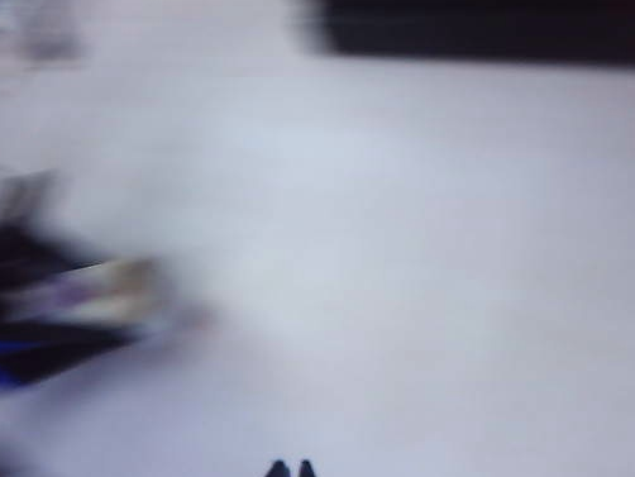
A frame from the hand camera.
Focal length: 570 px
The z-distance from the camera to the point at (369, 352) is 11.1 in.
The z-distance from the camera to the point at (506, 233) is 10.9 in.
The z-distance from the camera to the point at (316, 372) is 11.4 in.
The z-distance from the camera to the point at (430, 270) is 11.3 in.
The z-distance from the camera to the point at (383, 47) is 14.3 in.
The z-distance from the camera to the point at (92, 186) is 18.0 in.
